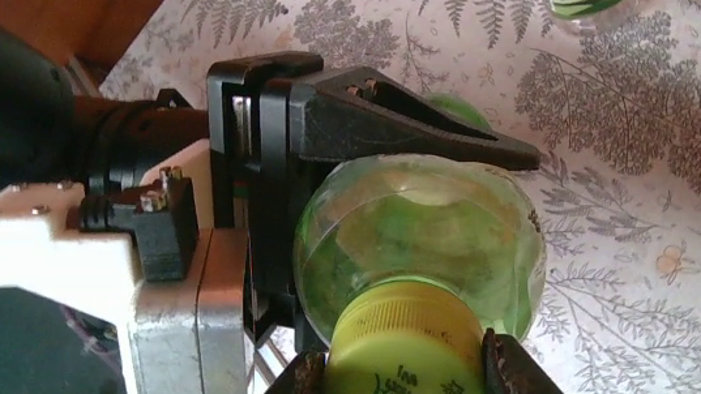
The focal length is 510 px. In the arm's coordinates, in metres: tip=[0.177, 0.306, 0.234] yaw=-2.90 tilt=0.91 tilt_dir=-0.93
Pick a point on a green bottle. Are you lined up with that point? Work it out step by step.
Green bottle: pixel (422, 234)
Going straight down, the gripper lands at: (401, 367)
Error right in the image ≈ -0.001 m
Error up in the image ≈ 0.029 m
Image right, in the arm's axes = (cos(yaw), sin(yaw)) = (cos(-2.90), sin(-2.90)) = (-0.971, -0.239)
Image up, in the arm's axes = (-sin(yaw), cos(yaw)) = (0.239, -0.971)
Move = error right × image right + error up × image up = -0.001 × (-0.971, -0.239) + 0.029 × (0.239, -0.971) = (0.008, -0.028) m
Target = tip + move = (0.177, 0.306) + (0.008, -0.028) = (0.185, 0.278) m
Distance to move = √(0.008² + (-0.028)²) = 0.029 m
Lined up (within 0.02 m)? 0.029 ≥ 0.02, so no
